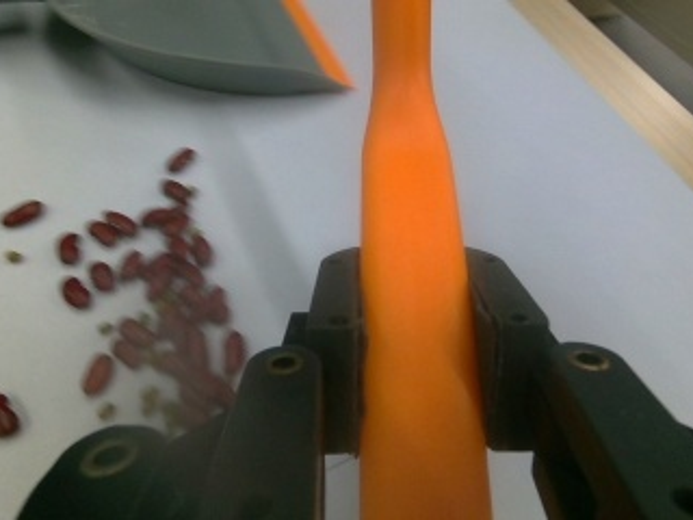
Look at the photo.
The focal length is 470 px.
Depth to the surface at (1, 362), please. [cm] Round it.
It's 17 cm away.
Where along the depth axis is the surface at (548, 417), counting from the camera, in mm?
About 69 mm.
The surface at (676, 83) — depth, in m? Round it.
I'd estimate 1.46 m.
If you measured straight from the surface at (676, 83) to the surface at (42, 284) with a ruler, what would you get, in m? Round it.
Straight line: 1.83 m.
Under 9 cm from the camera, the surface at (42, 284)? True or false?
false
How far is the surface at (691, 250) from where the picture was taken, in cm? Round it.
Approximately 25 cm.
